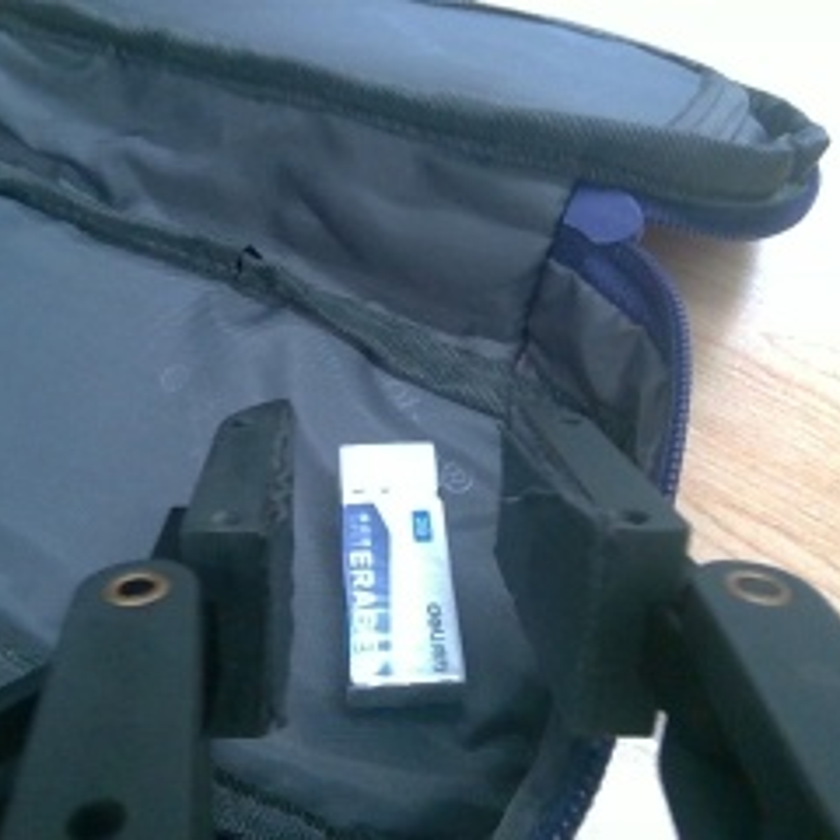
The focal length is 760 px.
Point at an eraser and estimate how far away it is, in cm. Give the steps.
Location: (400, 572)
Edge pixels: (397, 446), (406, 701)
Size in the image = sqrt((406 - 397)**2 + (701 - 446)**2) = 255 px
Real size ~ 4.3 cm
Distance from the camera = focal length * real size / size in the image = 760 * 4.3 / 255 = 12.8 cm
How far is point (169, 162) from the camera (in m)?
0.177
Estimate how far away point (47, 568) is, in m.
0.133
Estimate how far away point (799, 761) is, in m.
0.050
